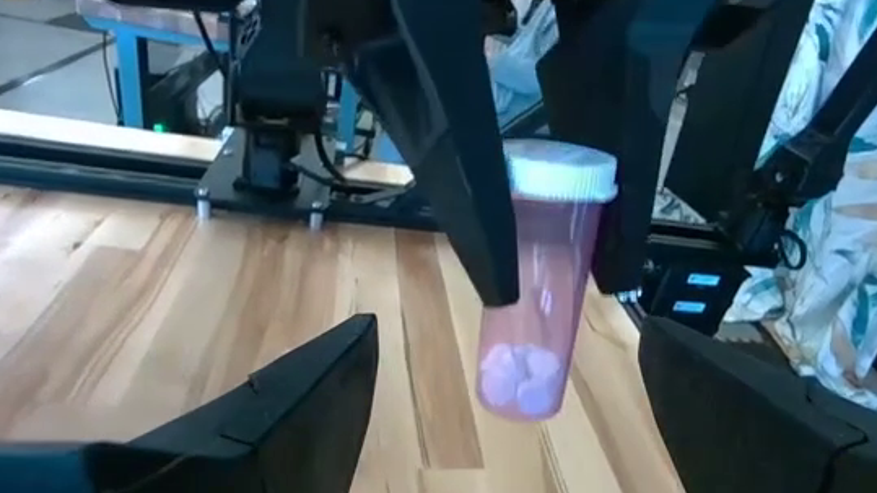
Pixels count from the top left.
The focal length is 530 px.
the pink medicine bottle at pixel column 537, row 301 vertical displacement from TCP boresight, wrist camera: up: 0.3in
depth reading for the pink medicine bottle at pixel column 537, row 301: 4.4in
